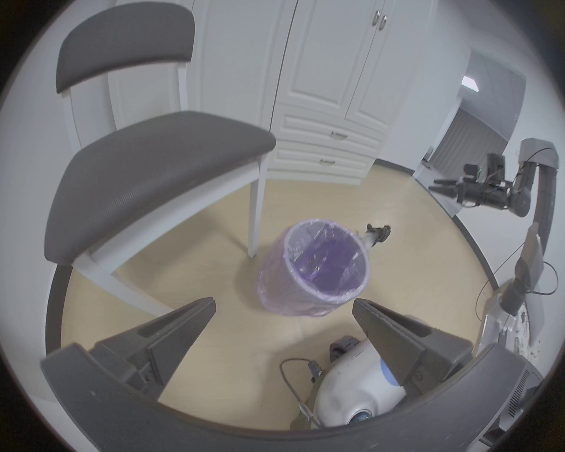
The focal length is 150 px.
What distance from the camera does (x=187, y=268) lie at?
0.489m

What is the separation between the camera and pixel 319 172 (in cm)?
97.5

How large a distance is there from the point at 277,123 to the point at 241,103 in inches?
7.81

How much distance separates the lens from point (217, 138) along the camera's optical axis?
211 mm

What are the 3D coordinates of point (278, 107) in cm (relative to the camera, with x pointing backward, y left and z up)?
(-60.7, 1.9, 56.2)

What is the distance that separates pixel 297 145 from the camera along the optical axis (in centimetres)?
78.9

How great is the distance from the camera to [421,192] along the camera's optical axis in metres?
1.593

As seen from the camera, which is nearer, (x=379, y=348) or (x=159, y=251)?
(x=379, y=348)

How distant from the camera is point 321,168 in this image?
0.952 metres

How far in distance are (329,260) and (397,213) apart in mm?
979

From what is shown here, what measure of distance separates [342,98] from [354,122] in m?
0.168

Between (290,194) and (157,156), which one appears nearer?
(157,156)

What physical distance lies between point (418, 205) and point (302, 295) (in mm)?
1751

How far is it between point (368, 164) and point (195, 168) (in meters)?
1.175

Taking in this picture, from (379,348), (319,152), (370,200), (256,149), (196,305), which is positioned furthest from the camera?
(370,200)

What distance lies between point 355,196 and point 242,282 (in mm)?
945

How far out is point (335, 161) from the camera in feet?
3.035

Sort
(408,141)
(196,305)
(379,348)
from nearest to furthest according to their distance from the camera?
(379,348)
(196,305)
(408,141)

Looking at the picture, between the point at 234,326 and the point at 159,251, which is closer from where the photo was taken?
the point at 234,326

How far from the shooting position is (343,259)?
0.427 m

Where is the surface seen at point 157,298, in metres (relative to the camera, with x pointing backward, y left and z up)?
(-0.394, 0.421, -0.241)

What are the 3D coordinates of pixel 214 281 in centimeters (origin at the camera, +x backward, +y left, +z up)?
(-48.5, 23.5, -18.8)

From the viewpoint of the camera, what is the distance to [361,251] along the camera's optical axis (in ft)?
1.271
